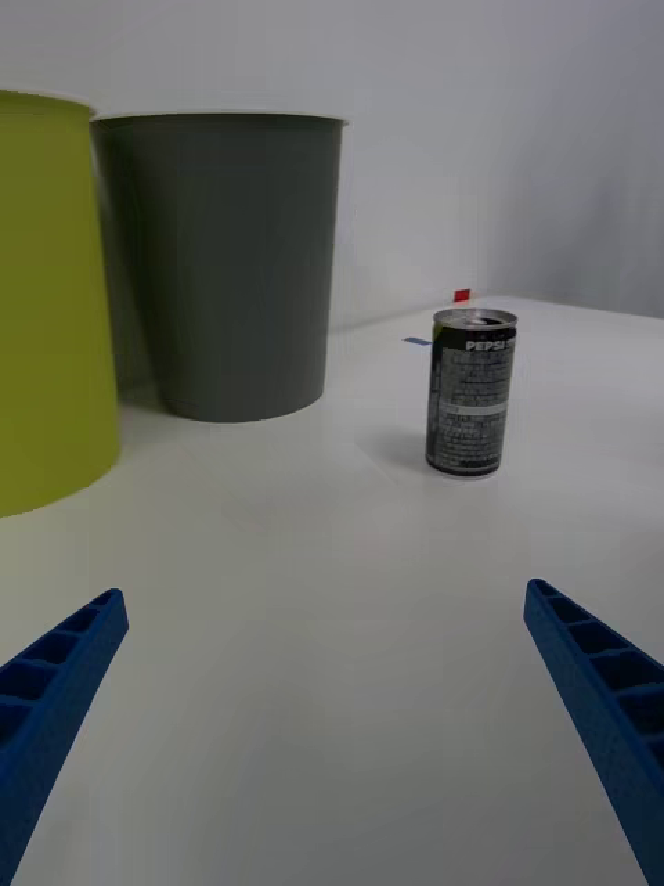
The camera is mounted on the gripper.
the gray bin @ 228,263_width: 0.164 meters
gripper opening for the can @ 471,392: 0.051 meters
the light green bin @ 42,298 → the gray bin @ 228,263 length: 0.137 meters
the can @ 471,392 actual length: 0.112 meters
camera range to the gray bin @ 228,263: 0.397 meters
